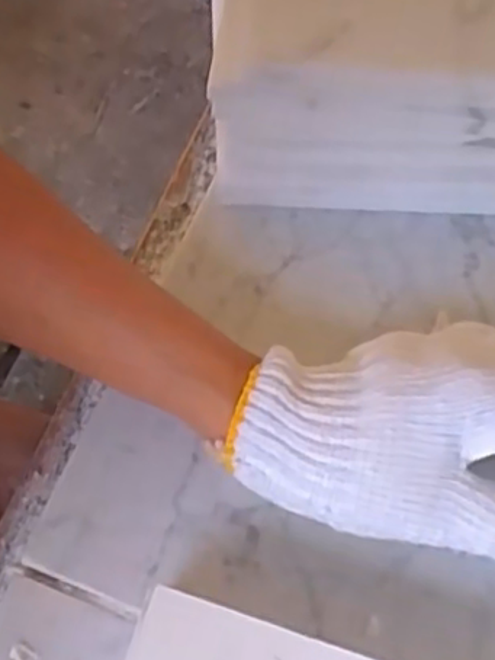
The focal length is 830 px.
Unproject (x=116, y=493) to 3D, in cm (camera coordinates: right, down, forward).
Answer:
(-5.3, 6.6, 34.2)

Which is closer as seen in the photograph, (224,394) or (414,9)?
(224,394)

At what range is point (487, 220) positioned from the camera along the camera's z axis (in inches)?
16.52

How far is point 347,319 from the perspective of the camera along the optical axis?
1.267 ft

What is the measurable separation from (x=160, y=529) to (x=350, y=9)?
240 millimetres

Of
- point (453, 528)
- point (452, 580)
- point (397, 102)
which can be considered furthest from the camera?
point (397, 102)

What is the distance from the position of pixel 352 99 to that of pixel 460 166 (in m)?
0.07

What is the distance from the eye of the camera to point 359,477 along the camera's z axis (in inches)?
11.68

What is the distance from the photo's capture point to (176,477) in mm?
347

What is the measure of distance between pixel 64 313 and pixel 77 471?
7.4 cm

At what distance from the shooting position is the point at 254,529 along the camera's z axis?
338 mm

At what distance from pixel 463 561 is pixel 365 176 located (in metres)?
0.18

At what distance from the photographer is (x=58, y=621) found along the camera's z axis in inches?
12.49

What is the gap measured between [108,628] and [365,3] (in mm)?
287

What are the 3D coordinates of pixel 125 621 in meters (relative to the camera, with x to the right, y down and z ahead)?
(-0.046, 0.109, 0.320)

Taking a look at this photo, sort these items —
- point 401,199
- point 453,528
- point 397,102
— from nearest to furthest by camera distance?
point 453,528
point 397,102
point 401,199

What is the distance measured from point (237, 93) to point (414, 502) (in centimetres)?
19.1

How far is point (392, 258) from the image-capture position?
0.41 meters

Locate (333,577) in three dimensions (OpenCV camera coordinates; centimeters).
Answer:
(3.3, 9.6, 33.2)

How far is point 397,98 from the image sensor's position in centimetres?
36.6

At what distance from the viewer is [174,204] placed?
1.407 feet

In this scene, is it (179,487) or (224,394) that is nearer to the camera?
(224,394)

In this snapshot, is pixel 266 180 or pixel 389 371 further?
pixel 266 180
